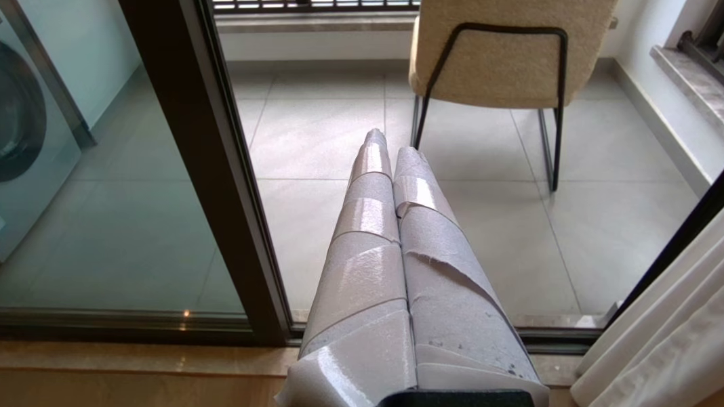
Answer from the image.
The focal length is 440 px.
Q1. What's the distance to the curtains at pixel x=699, y=330 from the camera position? I need it in m.
A1. 0.70 m

Q2. Need the farther of pixel x=548, y=248 and pixel x=659, y=8 from the camera.
A2. Pixel x=659, y=8

Q3. I want to know how far pixel x=643, y=171 is from the camera. I need it in m.
A3. 1.75 m

Q4. Depth reading at pixel x=115, y=133? I need it in m.
A4. 0.74 m

Q5. So how far away from us is pixel x=292, y=9 in this picture? I need it in m.
A5. 2.25 m

